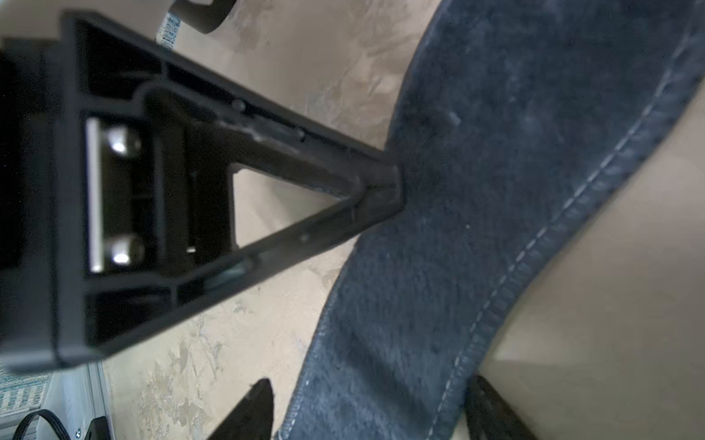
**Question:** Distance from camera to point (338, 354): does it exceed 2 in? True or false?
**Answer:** true

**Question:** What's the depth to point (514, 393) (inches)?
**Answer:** 3.5 in

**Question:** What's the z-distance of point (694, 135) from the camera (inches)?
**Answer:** 2.8 in

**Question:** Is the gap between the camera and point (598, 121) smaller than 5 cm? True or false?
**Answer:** false

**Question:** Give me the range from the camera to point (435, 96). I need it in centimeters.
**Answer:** 11.5 cm

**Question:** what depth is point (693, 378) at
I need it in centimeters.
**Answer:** 6.5 cm

